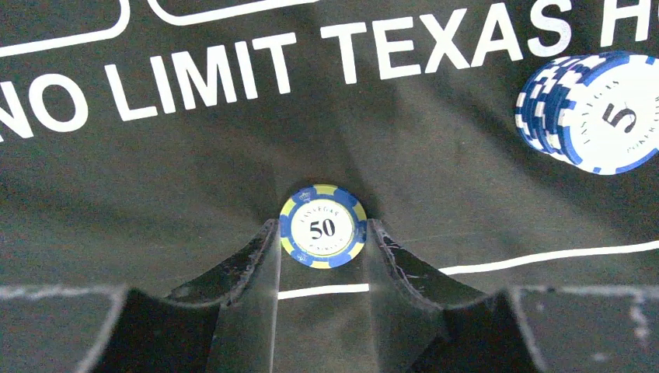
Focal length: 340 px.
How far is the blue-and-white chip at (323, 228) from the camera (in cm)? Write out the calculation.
Real span: about 3.8 cm
Endpoints: (323, 184), (323, 268)
Span in the image = 268 - 184 = 84 px
Depth = focal length * real span / span in the image = 340 * 3.8 / 84 = 15.4 cm
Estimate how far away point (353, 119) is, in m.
0.138
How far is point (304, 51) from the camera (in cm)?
13.0
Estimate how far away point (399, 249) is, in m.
0.104
